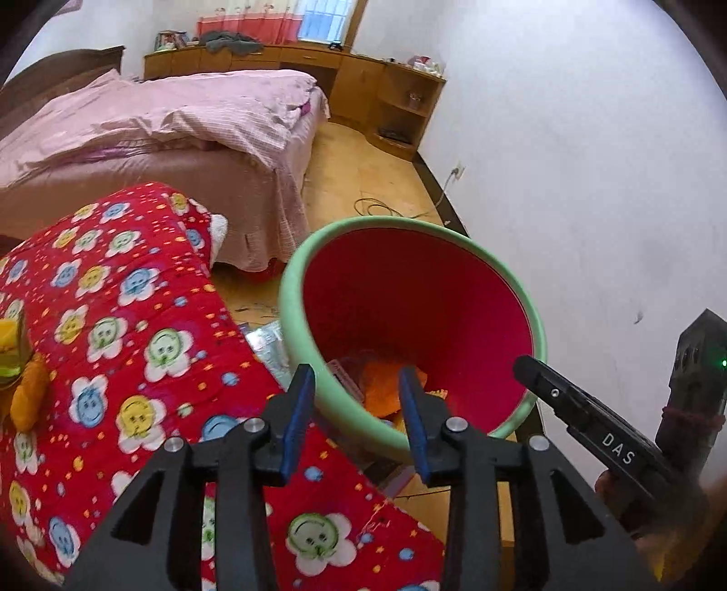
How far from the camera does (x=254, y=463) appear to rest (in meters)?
0.063

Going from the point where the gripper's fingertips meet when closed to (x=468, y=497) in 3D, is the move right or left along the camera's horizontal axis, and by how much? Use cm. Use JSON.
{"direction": "right", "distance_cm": 2.6}

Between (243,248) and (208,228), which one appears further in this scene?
(243,248)

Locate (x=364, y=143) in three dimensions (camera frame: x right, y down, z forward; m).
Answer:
(0.036, -1.397, 2.211)

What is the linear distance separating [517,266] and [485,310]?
0.809 metres

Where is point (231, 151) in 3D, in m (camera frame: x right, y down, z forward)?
(-0.314, -0.366, 0.563)

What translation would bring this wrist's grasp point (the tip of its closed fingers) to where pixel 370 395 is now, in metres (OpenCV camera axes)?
(0.015, 0.096, 0.239)

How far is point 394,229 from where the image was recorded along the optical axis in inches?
11.55

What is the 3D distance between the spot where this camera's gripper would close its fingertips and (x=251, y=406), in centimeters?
7.1

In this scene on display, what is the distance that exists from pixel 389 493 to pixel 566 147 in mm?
1136

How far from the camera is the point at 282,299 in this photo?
0.183m

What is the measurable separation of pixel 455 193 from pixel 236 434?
1.634 metres

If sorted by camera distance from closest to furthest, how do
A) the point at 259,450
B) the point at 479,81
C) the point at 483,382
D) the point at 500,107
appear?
the point at 259,450 → the point at 483,382 → the point at 500,107 → the point at 479,81

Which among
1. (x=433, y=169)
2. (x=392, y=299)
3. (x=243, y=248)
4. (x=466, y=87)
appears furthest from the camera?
(x=433, y=169)

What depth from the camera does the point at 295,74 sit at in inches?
52.35

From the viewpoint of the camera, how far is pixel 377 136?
2.165 metres

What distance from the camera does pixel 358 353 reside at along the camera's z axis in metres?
0.414

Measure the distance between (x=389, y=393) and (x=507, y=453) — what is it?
12.57 inches

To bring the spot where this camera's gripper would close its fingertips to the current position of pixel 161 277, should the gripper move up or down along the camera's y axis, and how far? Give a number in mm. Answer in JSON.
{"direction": "up", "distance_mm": 53}

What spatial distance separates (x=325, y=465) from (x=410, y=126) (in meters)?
2.651

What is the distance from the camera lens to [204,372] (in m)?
0.150

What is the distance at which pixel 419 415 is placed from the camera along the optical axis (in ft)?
0.282

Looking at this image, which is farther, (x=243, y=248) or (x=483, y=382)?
(x=243, y=248)

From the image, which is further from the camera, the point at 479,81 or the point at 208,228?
the point at 479,81

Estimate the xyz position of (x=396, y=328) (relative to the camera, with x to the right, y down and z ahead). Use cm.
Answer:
(5.2, 3.9, 39.5)

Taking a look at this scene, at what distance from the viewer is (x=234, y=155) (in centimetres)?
56.6

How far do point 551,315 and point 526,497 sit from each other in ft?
3.032
